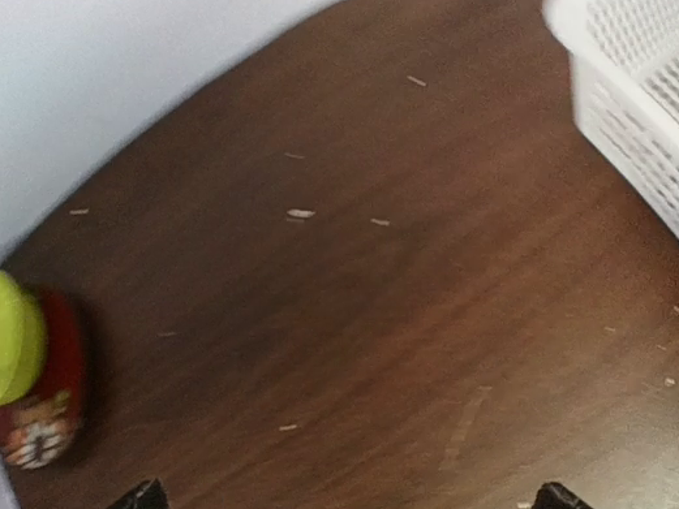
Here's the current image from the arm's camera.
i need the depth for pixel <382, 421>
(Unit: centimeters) It's about 24.6 centimeters away.
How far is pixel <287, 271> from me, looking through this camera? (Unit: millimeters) That's 288 millimeters.
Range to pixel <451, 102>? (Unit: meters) It's roughly 0.306 meters from the lens.
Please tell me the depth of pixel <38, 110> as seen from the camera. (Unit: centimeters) It's roughly 28.9 centimeters from the lens.
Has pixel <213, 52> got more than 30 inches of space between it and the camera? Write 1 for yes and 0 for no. 0
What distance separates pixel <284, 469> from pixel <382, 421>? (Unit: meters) I get 0.069 meters.
